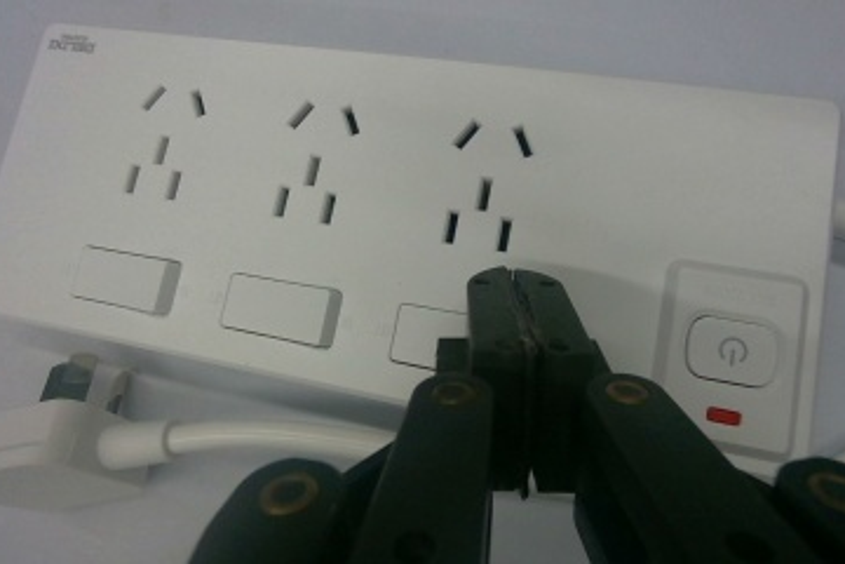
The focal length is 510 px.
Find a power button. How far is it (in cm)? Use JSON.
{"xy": [731, 346], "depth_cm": 10.7}
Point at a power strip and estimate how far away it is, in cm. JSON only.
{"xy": [261, 196], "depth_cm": 12.9}
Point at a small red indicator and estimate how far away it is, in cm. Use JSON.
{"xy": [721, 417], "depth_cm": 10.5}
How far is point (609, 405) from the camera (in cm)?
6.8
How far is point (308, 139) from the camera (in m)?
0.130
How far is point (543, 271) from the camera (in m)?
0.116
